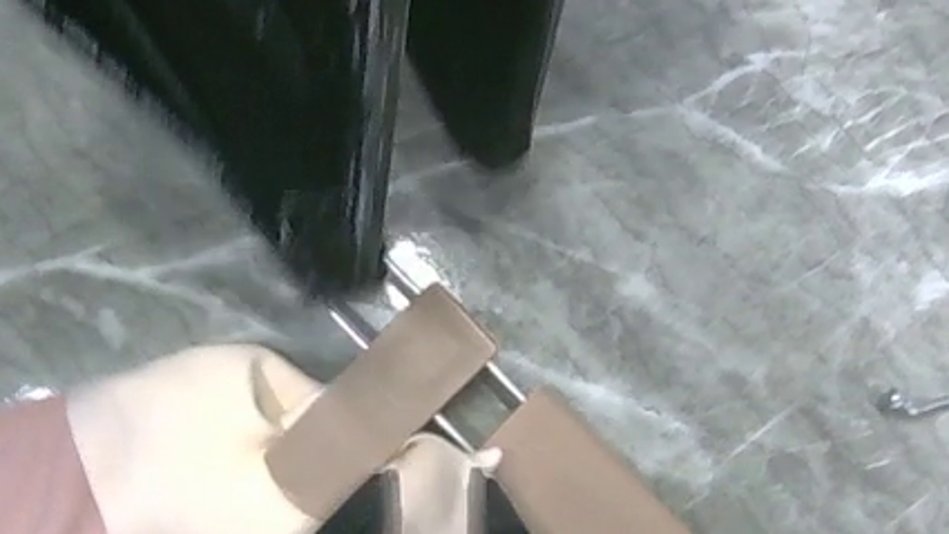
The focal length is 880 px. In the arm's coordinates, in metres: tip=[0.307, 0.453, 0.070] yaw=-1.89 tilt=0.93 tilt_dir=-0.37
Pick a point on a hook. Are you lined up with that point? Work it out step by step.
Hook: at (894, 403)
Where the gripper would land, going straight down: (424, 486)
Offset right in the picture ≈ 0.116 m
Offset up in the picture ≈ 0.018 m
Picture right, in the arm's axes = (cos(yaw), sin(yaw)) = (cos(-1.89), sin(-1.89)) = (-0.314, -0.949)
Picture up, in the arm's axes = (-sin(yaw), cos(yaw)) = (0.949, -0.314)
Move = offset right × picture right + offset up × picture up = 0.116 × (-0.314, -0.949) + 0.018 × (0.949, -0.314) = (-0.019, -0.116) m
Target = tip + move = (0.307, 0.453) + (-0.019, -0.116) = (0.288, 0.337) m
Distance to move = √((-0.019)² + (-0.116)²) = 0.118 m
Lined up (within 0.02 m)? 0.118 ≥ 0.02, so no
